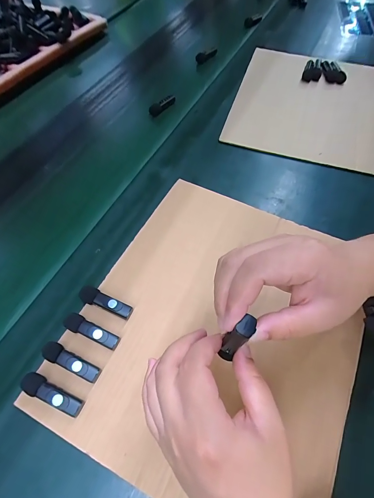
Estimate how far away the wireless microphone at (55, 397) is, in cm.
28.1
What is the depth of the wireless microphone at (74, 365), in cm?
29.6
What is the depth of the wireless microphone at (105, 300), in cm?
33.1
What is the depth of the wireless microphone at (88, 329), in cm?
31.4
